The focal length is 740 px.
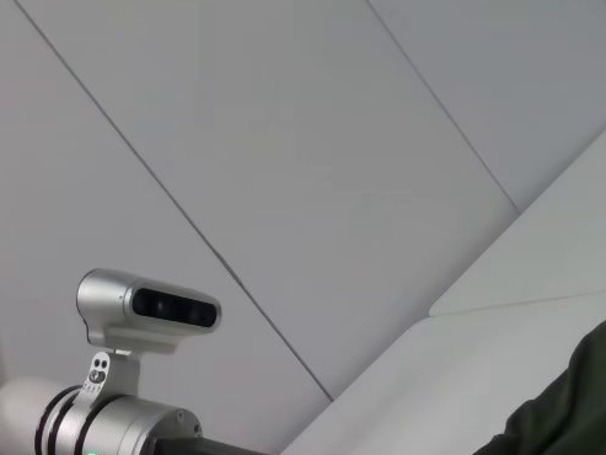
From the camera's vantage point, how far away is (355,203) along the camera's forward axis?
1.004 m

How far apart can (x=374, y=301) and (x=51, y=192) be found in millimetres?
426

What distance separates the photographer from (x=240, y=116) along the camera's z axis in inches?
37.88

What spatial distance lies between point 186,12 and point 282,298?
0.381 m

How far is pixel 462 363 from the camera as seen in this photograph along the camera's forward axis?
29.60 inches

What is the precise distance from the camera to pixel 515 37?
1.112m

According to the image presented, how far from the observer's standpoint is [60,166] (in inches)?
34.67

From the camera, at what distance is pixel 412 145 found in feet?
3.416

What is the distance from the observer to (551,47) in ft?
3.709

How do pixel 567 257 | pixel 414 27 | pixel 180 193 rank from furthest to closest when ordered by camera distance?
pixel 414 27 > pixel 180 193 > pixel 567 257

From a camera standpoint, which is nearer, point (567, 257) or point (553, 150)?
point (567, 257)

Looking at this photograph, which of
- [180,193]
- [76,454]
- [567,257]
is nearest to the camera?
[76,454]

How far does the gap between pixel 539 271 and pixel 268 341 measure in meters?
0.342

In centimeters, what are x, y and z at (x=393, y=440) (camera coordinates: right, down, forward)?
(8.6, 20.1, 70.4)

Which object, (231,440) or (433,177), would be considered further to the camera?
(433,177)

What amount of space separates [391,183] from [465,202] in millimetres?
118

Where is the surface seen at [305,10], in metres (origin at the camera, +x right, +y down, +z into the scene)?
(0.004, -0.293, 1.006)

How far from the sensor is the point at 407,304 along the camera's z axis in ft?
3.306

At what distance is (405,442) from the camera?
2.251 ft

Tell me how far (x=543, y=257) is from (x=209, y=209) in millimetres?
408

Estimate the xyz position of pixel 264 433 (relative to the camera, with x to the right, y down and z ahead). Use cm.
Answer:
(-4.6, 25.3, 92.5)

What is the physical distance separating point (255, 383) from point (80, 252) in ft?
0.857

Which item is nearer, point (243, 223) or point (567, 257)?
point (567, 257)
